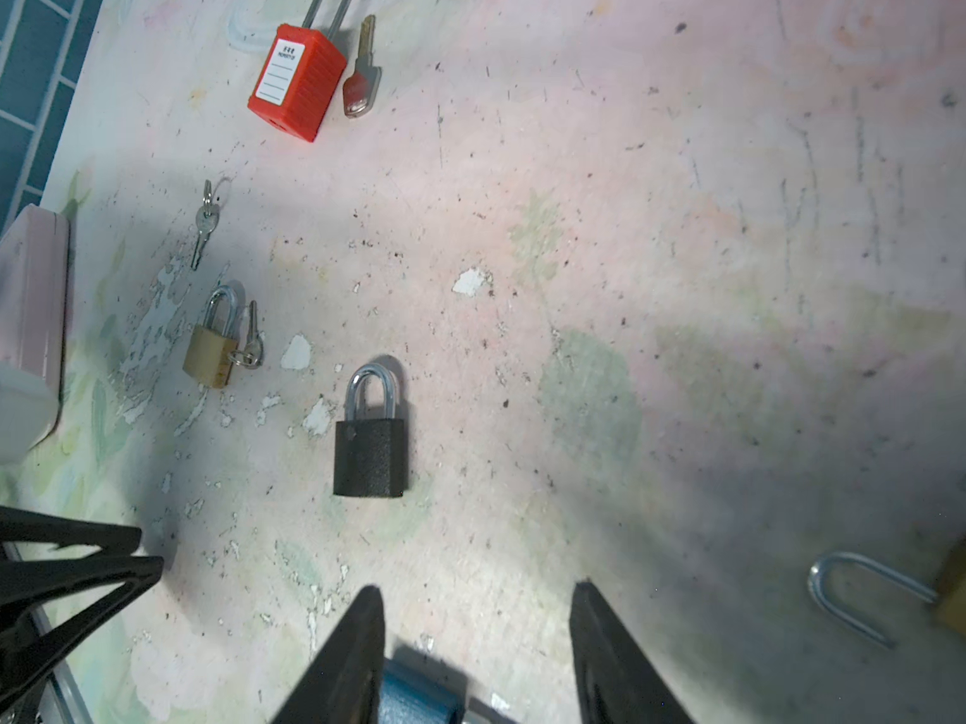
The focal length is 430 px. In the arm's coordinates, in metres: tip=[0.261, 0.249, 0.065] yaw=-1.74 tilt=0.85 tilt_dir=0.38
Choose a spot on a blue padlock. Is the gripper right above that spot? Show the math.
Blue padlock: at (417, 694)
Going straight down, the gripper lands at: (548, 562)
Error right in the image ≈ -0.045 m
Error up in the image ≈ -0.041 m
Image right, in the arm's axes = (cos(yaw), sin(yaw)) = (cos(-1.74), sin(-1.74)) = (-0.168, -0.986)
Image up, in the arm's axes = (-sin(yaw), cos(yaw)) = (0.986, -0.168)
Move = error right × image right + error up × image up = -0.045 × (-0.168, -0.986) + (-0.041) × (0.986, -0.168) = (-0.033, 0.051) m
Target = tip + move = (0.261, 0.249) + (-0.033, 0.051) = (0.228, 0.300) m
Length of the move = √((-0.033)² + 0.051²) = 0.061 m
Lined up (within 0.02 m)? 0.061 ≥ 0.02, so no
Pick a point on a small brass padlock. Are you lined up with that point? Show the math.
Small brass padlock: at (210, 353)
Going straight down, the gripper lands at: (548, 562)
Error right in the image ≈ -0.187 m
Error up in the image ≈ 0.087 m
Image right, in the arm's axes = (cos(yaw), sin(yaw)) = (cos(-1.74), sin(-1.74)) = (-0.168, -0.986)
Image up, in the arm's axes = (-sin(yaw), cos(yaw)) = (0.986, -0.168)
Move = error right × image right + error up × image up = -0.187 × (-0.168, -0.986) + 0.087 × (0.986, -0.168) = (0.117, 0.170) m
Target = tip + move = (0.261, 0.249) + (0.117, 0.170) = (0.378, 0.419) m
Length of the move = √(0.117² + 0.170²) = 0.206 m
Lined up (within 0.02 m)? 0.206 ≥ 0.02, so no
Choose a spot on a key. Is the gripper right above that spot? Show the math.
Key: at (250, 340)
Going straight down, the gripper lands at: (548, 562)
Error right in the image ≈ -0.165 m
Error up in the image ≈ 0.092 m
Image right, in the arm's axes = (cos(yaw), sin(yaw)) = (cos(-1.74), sin(-1.74)) = (-0.168, -0.986)
Image up, in the arm's axes = (-sin(yaw), cos(yaw)) = (0.986, -0.168)
Move = error right × image right + error up × image up = -0.165 × (-0.168, -0.986) + 0.092 × (0.986, -0.168) = (0.118, 0.147) m
Target = tip + move = (0.261, 0.249) + (0.118, 0.147) = (0.379, 0.396) m
Length of the move = √(0.118² + 0.147²) = 0.189 m
Lined up (within 0.02 m)? 0.189 ≥ 0.02, so no
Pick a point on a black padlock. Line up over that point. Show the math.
Black padlock: at (370, 444)
Going straight down, the gripper lands at: (548, 562)
Error right in the image ≈ -0.066 m
Error up in the image ≈ 0.035 m
Image right, in the arm's axes = (cos(yaw), sin(yaw)) = (cos(-1.74), sin(-1.74)) = (-0.168, -0.986)
Image up, in the arm's axes = (-sin(yaw), cos(yaw)) = (0.986, -0.168)
Move = error right × image right + error up × image up = -0.066 × (-0.168, -0.986) + 0.035 × (0.986, -0.168) = (0.046, 0.059) m
Target = tip + move = (0.261, 0.249) + (0.046, 0.059) = (0.307, 0.308) m
Length of the move = √(0.046² + 0.059²) = 0.075 m
Lined up already (within 0.02 m)? 0.075 ≥ 0.02, so no
